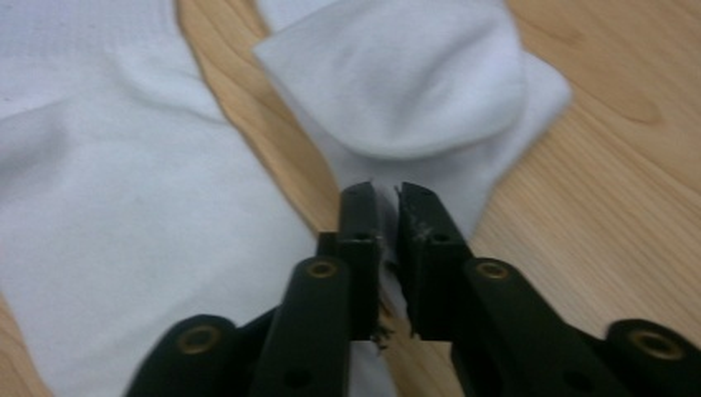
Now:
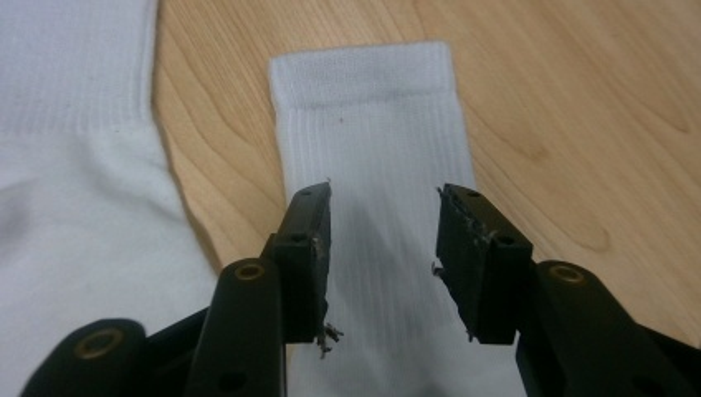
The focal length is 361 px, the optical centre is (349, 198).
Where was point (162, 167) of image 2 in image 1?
[197, 78]
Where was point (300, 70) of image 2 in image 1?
out of view
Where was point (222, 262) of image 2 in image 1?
[270, 165]
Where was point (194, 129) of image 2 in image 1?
[224, 41]
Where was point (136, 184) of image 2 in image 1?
[173, 95]
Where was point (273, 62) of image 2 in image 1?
out of view
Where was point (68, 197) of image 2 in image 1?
[104, 113]
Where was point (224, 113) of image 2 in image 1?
[252, 23]
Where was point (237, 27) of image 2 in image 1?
out of view
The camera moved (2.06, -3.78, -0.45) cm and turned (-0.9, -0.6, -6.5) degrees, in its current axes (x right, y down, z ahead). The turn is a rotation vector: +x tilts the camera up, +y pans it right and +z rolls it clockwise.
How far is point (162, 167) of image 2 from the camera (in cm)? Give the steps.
Match in image 1: (197, 78)
Lens distortion: small
Corrected for the turn = (197, 78) rotated by (0.9, 0.6, 6.5) degrees = (215, 56)
Shift in y = 56 − 167 = -111 px
Pixels from centre = 56 − 198 = -142 px
Depth = (focal length × move down − pixels from centre × move ahead) / shift = (361 × (-3.78) − (-142) × (-0.45)) / (-111) = (-1364.58 − 63.9) / (-111) = -1428.48 / (-111) = 12.9 cm
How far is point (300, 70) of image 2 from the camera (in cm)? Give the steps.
Match in image 1: out of view, so can't triangulate
Depth by eye ≈ 14.1 cm
